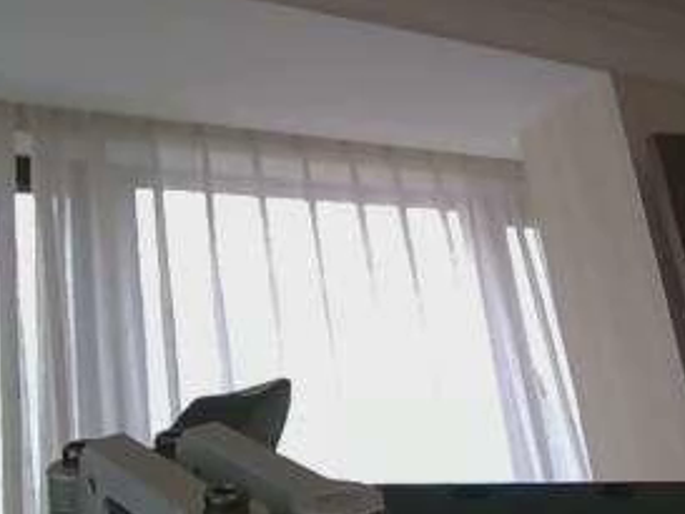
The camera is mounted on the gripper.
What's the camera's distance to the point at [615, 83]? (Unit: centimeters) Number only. 265
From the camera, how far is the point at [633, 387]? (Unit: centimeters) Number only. 259
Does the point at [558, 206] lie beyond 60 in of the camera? yes
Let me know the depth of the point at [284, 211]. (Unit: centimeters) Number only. 306
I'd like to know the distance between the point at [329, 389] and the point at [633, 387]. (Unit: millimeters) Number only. 875
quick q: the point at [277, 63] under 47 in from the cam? no
